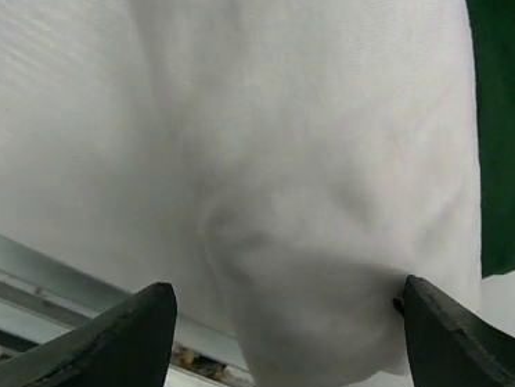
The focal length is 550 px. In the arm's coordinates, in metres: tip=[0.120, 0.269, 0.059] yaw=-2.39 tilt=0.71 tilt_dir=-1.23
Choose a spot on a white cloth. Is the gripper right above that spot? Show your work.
White cloth: at (299, 11)
Where the gripper would land: (287, 293)
Offset right in the picture ≈ 0.005 m
Offset up in the picture ≈ 0.073 m
Picture right, in the arm's axes = (cos(yaw), sin(yaw)) = (cos(-2.39), sin(-2.39)) = (-0.731, -0.683)
Picture up, in the arm's axes = (-sin(yaw), cos(yaw)) = (0.683, -0.731)
Move = offset right * picture right + offset up * picture up = 0.005 * (-0.731, -0.683) + 0.073 * (0.683, -0.731) = (0.046, -0.057) m
New position = tip + move = (0.120, 0.269) + (0.046, -0.057) = (0.166, 0.212) m
Length of the move = sqrt(0.046^2 + (-0.057)^2) = 0.073 m
Lined up (within 0.02 m)? 0.073 >= 0.02, so no
